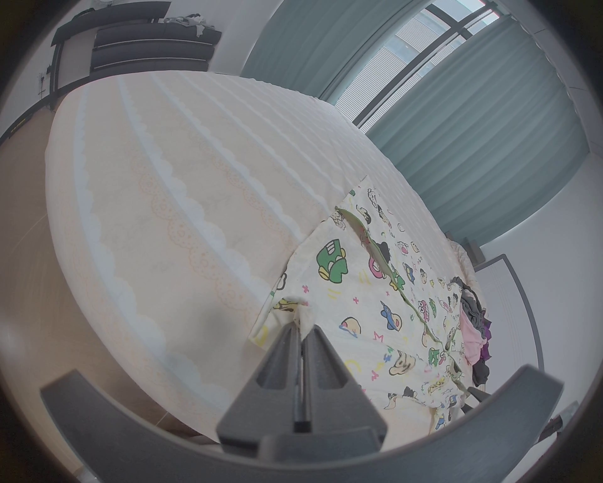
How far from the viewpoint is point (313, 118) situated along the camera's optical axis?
18.85 inches

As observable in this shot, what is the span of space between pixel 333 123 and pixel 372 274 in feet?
2.292

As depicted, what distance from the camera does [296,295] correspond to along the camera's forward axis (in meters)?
0.133

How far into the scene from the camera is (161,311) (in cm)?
7.8

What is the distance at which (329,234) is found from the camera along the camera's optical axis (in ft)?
0.625

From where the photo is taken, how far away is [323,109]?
0.704 m

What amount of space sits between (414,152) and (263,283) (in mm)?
1713

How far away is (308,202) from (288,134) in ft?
0.621

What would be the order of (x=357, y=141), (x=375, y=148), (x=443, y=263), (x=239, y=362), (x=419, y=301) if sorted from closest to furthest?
(x=239, y=362) < (x=419, y=301) < (x=443, y=263) < (x=357, y=141) < (x=375, y=148)

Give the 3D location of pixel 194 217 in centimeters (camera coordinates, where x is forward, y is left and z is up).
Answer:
(11.9, 8.7, 1.9)

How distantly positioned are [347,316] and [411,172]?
5.484 ft

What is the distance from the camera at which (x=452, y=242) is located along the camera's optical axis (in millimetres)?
1154

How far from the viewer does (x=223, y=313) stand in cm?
10.0

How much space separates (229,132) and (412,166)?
1.640 metres

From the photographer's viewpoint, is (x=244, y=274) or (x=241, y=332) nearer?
(x=241, y=332)

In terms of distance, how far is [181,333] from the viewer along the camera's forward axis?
7.9 centimetres

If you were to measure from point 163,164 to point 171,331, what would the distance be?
14.8cm

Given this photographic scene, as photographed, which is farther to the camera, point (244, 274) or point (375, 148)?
point (375, 148)

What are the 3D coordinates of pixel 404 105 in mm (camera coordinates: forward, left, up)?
(1002, -899, 1176)

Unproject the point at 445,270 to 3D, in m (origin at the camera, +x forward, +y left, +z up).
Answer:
(0.567, -0.633, -0.126)

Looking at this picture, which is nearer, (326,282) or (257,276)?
(257,276)

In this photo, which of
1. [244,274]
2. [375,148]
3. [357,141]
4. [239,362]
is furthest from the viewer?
[375,148]

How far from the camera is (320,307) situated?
5.35 inches
